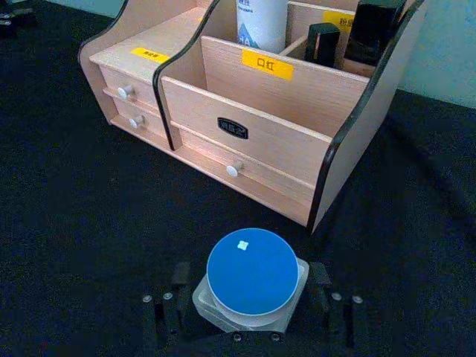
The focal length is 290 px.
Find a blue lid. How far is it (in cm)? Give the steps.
Location: (251, 268)
Opposite edges: (207, 271), (297, 271)
Span in pixels = 297 - 207 = 90 px
True span ≈ 4.9 cm
Distance from the camera = focal length * true span / span in pixels = 290 * 4.9 / 90 = 15.8 cm
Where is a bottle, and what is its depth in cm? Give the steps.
Location: (262, 21)
Opposite edges: (238, 26), (285, 26)
Span in pixels = 285 - 238 = 47 px
True span ≈ 4.2 cm
Distance from the camera = focal length * true span / span in pixels = 290 * 4.2 / 47 = 25.9 cm
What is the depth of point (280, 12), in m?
0.244
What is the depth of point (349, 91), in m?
0.217
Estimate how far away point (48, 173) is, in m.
0.311
